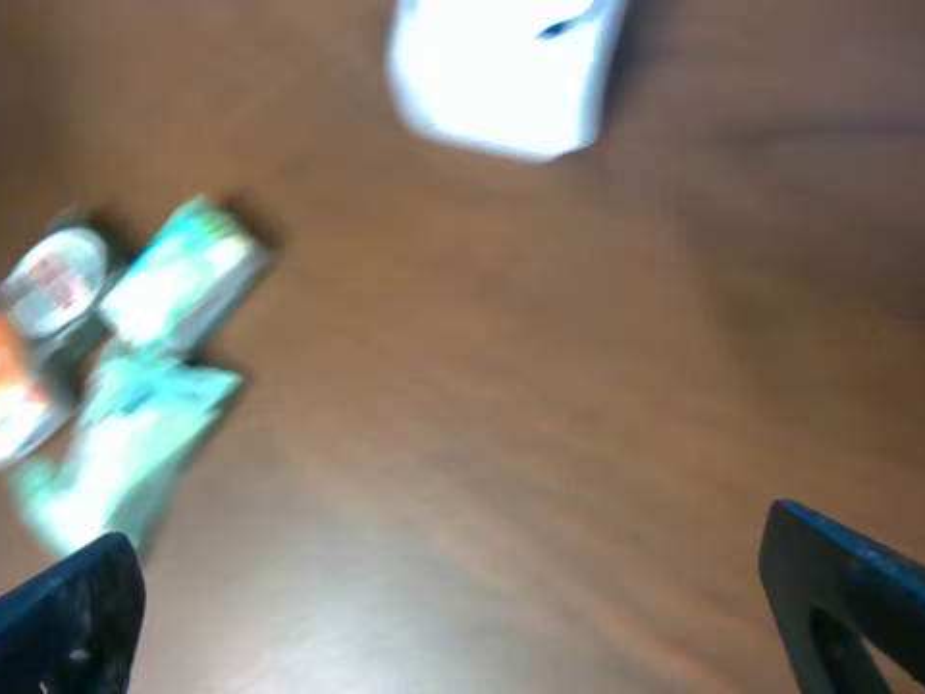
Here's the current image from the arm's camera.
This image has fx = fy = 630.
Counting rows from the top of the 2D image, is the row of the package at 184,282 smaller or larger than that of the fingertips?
smaller
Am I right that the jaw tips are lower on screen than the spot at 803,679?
no
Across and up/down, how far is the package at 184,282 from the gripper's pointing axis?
left by 13 centimetres, down by 3 centimetres
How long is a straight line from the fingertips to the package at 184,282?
27 centimetres
